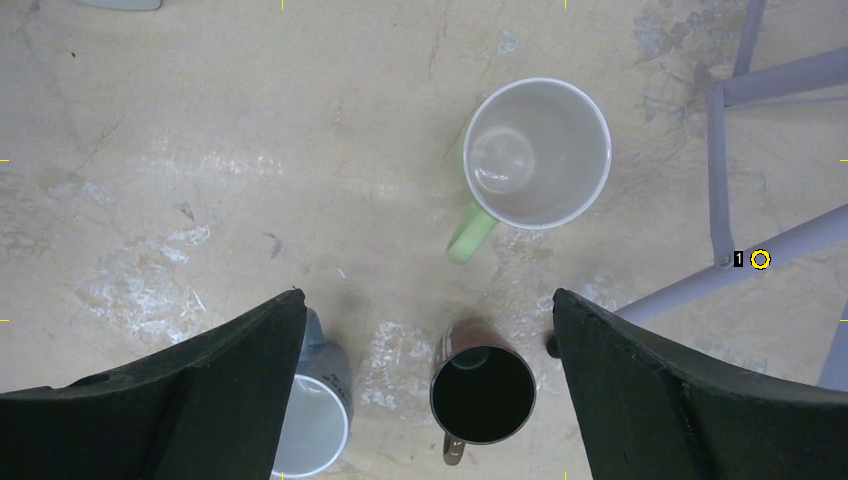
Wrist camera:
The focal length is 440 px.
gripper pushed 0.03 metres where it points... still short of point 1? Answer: Yes.
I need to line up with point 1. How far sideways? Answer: Right 0.168 metres.
